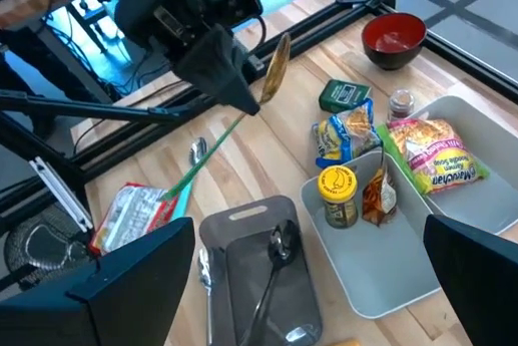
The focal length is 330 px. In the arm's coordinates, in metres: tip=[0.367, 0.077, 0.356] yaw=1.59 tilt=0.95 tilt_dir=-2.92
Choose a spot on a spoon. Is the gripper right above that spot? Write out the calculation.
Spoon: pixel (280, 250)
Going straight down, the gripper lands at: (376, 341)
Offset right in the image ≈ -0.118 m
Offset up in the image ≈ 0.120 m
Image right, in the arm's axes = (cos(yaw), sin(yaw)) = (cos(1.59), sin(1.59)) = (-0.019, 1.000)
Image up, in the arm's axes = (-sin(yaw), cos(yaw)) = (-1.000, -0.019)
Move = offset right × image right + offset up × image up = -0.118 × (-0.019, 1.000) + 0.120 × (-1.000, -0.019) = (-0.118, -0.120) m
New position = tip + move = (0.367, 0.077) + (-0.118, -0.120) = (0.249, -0.043) m
Length of the move = √((-0.118)² + (-0.120)²) = 0.168 m
Lined up (within 0.02 m)? 0.168 ≥ 0.02, so no
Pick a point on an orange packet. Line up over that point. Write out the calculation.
Orange packet: pixel (378, 197)
Going straight down, the gripper lands at: (376, 341)
Offset right in the image ≈ 0.029 m
Offset up in the image ≈ 0.168 m
Image right, in the arm's axes = (cos(yaw), sin(yaw)) = (cos(1.59), sin(1.59)) = (-0.019, 1.000)
Image up, in the arm's axes = (-sin(yaw), cos(yaw)) = (-1.000, -0.019)
Move = offset right × image right + offset up × image up = 0.029 × (-0.019, 1.000) + 0.168 × (-1.000, -0.019) = (-0.169, 0.026) m
New position = tip + move = (0.367, 0.077) + (-0.169, 0.026) = (0.198, 0.103) m
Length of the move = √((-0.169)² + 0.026²) = 0.171 m
Lined up already (within 0.02 m)? 0.171 ≥ 0.02, so no
